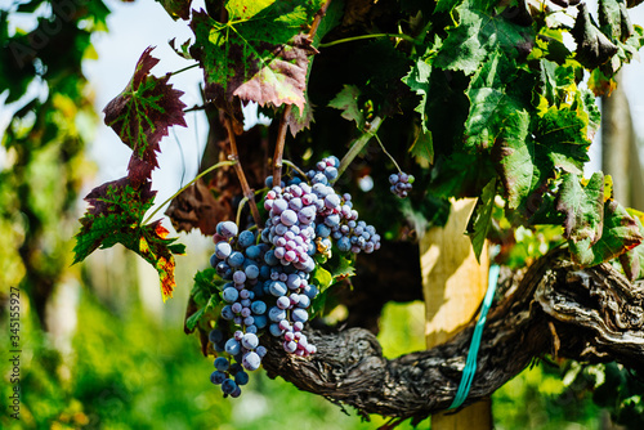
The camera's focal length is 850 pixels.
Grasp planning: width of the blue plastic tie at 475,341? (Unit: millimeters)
7
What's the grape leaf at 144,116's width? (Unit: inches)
2.3
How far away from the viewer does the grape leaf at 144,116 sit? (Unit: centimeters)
60.8
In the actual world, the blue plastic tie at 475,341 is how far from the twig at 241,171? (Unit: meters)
0.242
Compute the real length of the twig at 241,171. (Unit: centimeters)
9.0
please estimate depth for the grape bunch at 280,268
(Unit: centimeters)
60.5
